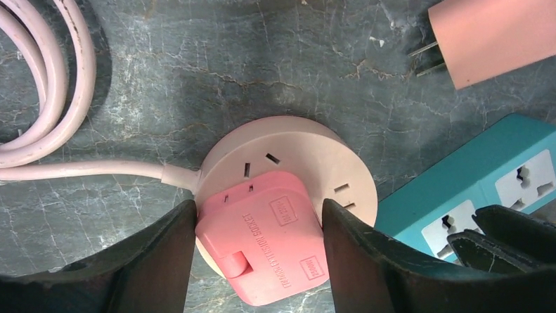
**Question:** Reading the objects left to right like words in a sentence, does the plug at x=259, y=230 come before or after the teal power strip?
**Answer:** Before.

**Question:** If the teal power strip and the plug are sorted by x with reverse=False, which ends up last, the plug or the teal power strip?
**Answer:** The teal power strip.

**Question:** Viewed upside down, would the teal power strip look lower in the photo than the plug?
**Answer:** Yes.

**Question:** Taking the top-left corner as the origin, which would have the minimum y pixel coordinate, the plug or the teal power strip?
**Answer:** The teal power strip.

